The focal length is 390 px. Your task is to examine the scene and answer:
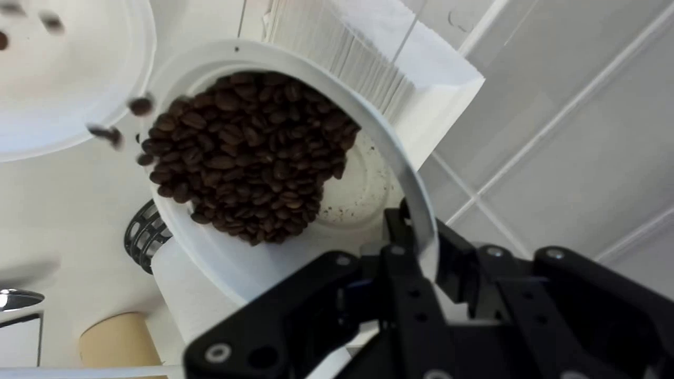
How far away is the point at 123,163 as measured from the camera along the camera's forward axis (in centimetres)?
37.7

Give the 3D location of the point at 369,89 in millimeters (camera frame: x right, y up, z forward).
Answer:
(21, 72, 270)

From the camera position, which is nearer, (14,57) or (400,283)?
(400,283)

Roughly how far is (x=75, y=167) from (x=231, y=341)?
13.43 inches

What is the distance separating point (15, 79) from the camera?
252 mm

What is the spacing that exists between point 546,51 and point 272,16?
23.7 centimetres

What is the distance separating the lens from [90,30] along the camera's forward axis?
25.9 centimetres

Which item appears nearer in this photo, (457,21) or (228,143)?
(228,143)

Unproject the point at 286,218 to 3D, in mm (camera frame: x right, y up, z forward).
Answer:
(-29, -15, 213)

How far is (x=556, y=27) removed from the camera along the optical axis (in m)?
0.32

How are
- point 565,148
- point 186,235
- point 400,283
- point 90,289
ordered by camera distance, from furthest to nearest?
point 90,289 > point 565,148 > point 186,235 > point 400,283

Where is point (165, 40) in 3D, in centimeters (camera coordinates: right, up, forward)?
(-13.4, 11.7, 29.8)

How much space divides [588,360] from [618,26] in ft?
1.04

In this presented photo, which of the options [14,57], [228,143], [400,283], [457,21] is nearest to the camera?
[400,283]

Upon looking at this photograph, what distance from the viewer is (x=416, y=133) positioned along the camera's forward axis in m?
0.29

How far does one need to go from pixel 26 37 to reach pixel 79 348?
1.834ft

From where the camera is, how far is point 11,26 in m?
0.24

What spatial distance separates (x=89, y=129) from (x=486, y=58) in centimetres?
33.8

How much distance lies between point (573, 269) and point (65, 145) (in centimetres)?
29.8

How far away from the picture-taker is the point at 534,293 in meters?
0.10

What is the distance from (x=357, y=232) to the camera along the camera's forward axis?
211 millimetres

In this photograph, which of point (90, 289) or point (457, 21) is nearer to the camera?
point (457, 21)

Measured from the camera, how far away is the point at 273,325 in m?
0.09
